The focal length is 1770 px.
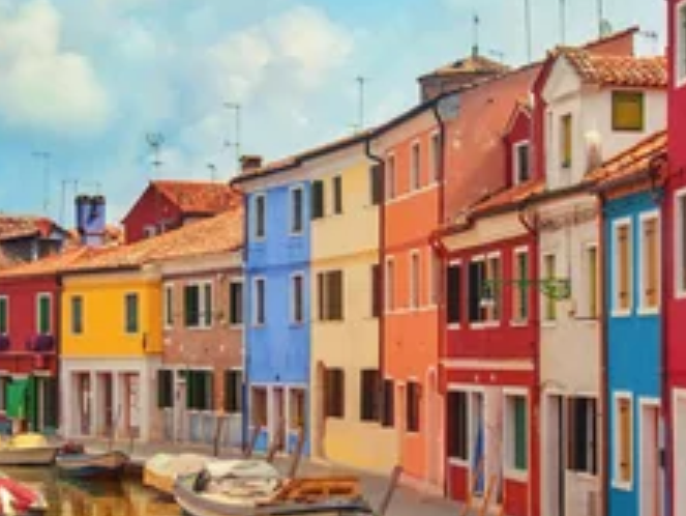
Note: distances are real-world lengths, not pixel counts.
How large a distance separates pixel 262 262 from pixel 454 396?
1563 centimetres

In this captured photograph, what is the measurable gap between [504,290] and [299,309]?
1636 cm

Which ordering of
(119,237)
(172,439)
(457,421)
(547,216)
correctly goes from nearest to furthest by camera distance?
(547,216) < (457,421) < (172,439) < (119,237)

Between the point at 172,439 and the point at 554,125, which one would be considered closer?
the point at 554,125

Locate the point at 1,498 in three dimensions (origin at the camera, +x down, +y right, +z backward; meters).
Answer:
(5.23, -7.43, -38.28)

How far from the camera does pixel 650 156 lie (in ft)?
85.3

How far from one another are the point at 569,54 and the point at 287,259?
20836 millimetres

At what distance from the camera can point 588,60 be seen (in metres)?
29.5

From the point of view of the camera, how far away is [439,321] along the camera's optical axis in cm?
3786

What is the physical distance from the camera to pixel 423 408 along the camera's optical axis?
3910cm

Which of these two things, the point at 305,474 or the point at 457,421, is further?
the point at 305,474

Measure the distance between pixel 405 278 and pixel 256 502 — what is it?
9450mm

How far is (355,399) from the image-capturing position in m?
44.8

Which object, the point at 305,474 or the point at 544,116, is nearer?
the point at 544,116

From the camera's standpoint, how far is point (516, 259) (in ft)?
106

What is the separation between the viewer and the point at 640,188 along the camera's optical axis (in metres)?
25.5

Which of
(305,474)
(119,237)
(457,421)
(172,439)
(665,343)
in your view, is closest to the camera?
(665,343)

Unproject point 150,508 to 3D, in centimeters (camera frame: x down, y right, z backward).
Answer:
(599, -462, -4226)

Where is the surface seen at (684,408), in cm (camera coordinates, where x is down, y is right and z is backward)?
(204, 462, -2400)

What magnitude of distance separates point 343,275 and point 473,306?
10.8 m

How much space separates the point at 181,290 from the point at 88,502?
13.6m

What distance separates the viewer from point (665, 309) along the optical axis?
24.6m

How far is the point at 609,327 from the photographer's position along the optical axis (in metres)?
27.3
